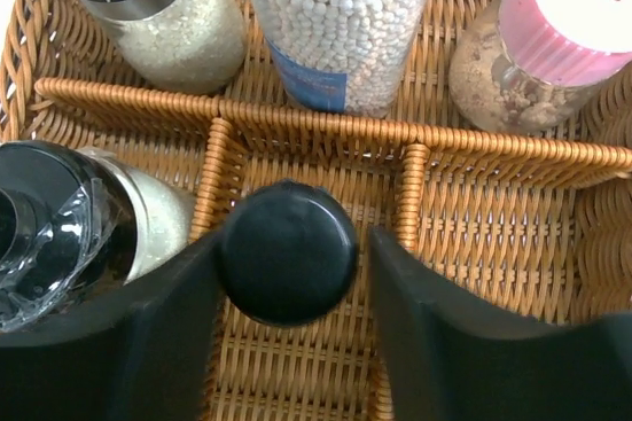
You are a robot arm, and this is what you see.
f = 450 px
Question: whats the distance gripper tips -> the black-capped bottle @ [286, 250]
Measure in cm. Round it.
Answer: approximately 2 cm

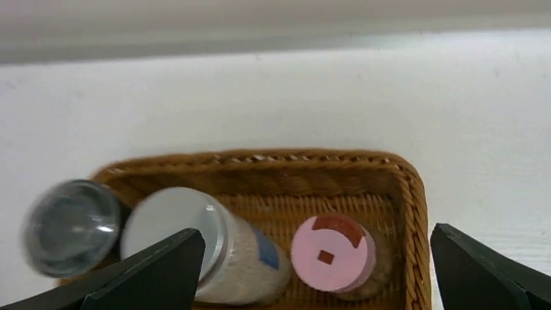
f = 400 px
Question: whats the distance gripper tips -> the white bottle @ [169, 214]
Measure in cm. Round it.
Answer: approximately 11 cm

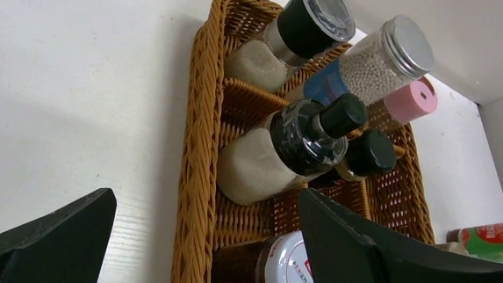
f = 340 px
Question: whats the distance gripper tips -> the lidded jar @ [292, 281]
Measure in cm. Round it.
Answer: approximately 10 cm

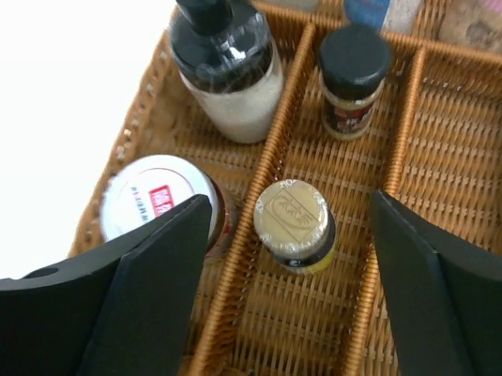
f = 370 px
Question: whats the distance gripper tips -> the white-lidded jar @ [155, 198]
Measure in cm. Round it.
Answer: approximately 9 cm

